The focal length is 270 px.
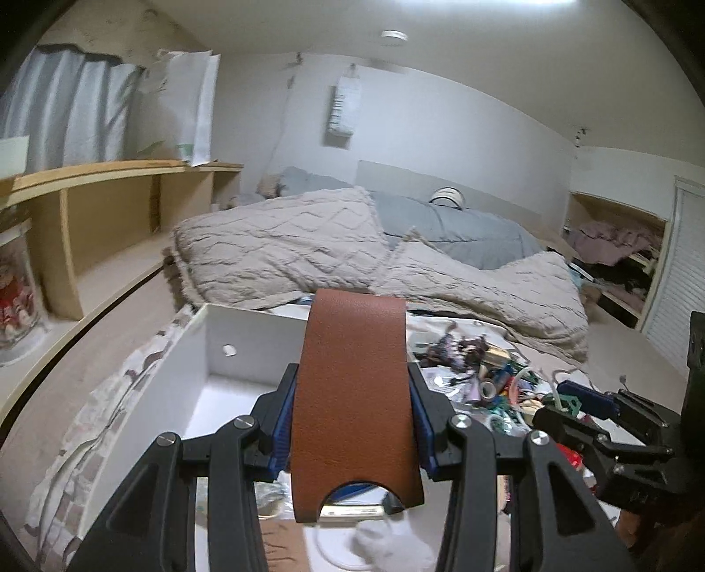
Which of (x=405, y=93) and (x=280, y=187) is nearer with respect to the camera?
(x=280, y=187)

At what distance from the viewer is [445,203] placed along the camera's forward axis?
106.2 cm

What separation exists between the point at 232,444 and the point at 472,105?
157.7 cm

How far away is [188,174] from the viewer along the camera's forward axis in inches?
31.67

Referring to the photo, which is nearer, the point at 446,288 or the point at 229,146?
the point at 446,288

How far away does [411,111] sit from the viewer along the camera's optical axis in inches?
41.31

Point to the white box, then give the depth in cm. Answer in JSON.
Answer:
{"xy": [246, 339], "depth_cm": 33.5}

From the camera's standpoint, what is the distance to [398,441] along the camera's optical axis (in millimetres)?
87

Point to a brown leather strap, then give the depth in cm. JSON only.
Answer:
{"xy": [352, 387], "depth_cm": 10.0}

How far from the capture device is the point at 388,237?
3.133ft

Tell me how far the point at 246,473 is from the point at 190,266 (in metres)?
0.571

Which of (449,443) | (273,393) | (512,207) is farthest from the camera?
(512,207)

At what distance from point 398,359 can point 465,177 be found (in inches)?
55.97

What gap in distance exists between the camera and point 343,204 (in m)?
0.827

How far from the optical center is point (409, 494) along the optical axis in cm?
7.5

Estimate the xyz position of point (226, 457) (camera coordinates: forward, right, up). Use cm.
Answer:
(6.1, -3.5, -4.4)

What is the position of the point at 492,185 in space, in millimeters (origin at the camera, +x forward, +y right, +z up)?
(1234, 779, 640)

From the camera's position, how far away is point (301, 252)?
676 millimetres

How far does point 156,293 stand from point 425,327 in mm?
628
